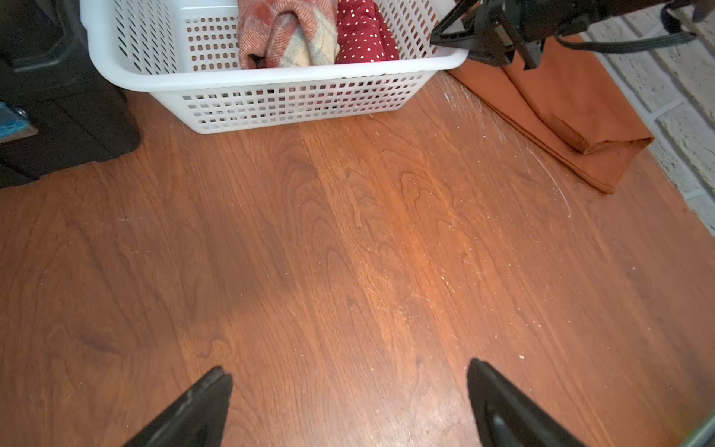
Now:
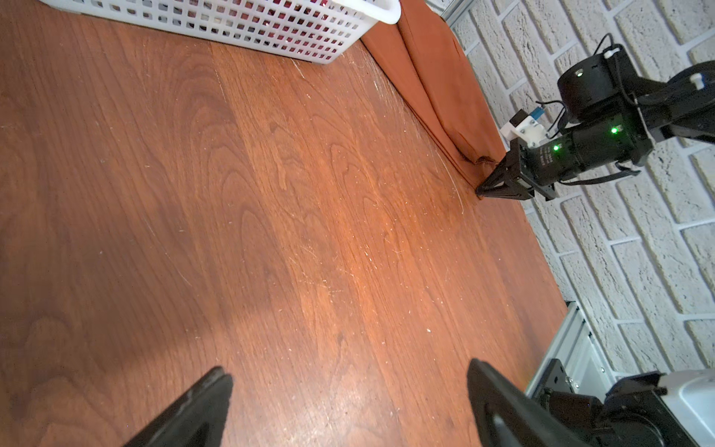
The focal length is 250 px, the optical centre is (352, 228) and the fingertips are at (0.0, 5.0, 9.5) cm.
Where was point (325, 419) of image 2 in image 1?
[407, 434]
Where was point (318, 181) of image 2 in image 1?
[390, 212]
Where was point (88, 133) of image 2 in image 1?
[229, 212]
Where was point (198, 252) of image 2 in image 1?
[298, 289]
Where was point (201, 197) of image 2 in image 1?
[298, 245]
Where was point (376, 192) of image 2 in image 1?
[451, 212]
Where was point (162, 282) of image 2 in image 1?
[277, 314]
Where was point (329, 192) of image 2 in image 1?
[401, 221]
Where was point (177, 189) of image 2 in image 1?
[282, 241]
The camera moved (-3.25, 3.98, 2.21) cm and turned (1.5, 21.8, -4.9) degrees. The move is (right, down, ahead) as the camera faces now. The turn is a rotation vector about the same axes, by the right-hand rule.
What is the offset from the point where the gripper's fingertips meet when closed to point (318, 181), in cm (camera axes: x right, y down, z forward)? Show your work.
Same point in image 1: (390, 212)
Lens distortion: small
With the camera's turn undone = (390, 212) rotated by (-1.5, -21.8, 4.9) degrees = (295, 218)
Disparity in y = 218 - 181 = 37 px
Pixels from centre = 218 - 228 = -10 px
Depth = (focal length · move down - pixels from centre · move ahead) / disparity = (250 · 3.98 - (-10) · 2.21) / 37 = (995 - (-22.1)) / 37 = 1017.1 / 37 = 27.5 cm
Right of the camera ≈ -3.7 cm
Down from the camera ≈ -4.9 cm
Offset = (right, down, depth) - fingertips = (-3.7, -4.9, 27.5) - (0.0, 5.0, 9.5) = (-3.7, -9.9, 18.0) cm
Between the fingers? no
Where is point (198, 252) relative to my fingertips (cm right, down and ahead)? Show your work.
Same point in image 1: (298, 289)
Lens distortion: small, but non-square pixels can throw off triangulation
Depth by eye ≈ 20.0 cm
Right of the camera ≈ -12.3 cm
Down from the camera ≈ 1.7 cm
Offset = (right, down, depth) - fingertips = (-12.3, 1.7, 20.0) - (0.0, 5.0, 9.5) = (-12.3, -3.3, 10.5) cm
Between the fingers? no
